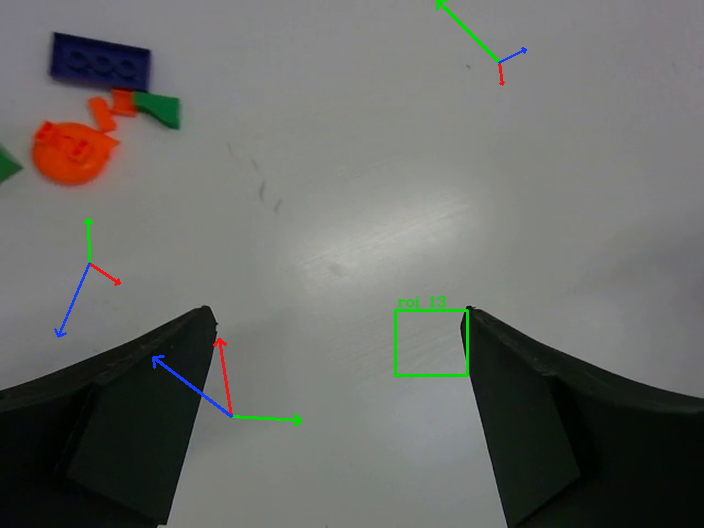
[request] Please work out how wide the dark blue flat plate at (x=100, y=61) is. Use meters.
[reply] 0.034 meters
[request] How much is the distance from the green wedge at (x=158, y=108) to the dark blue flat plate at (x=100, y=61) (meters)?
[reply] 0.051 meters
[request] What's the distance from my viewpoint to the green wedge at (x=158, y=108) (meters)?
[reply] 0.317 meters
